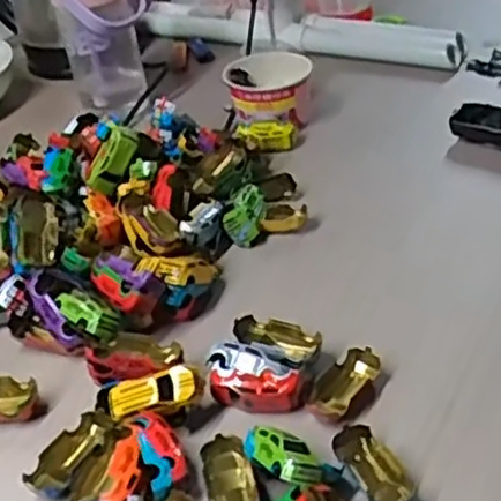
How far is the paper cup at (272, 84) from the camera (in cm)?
85.5
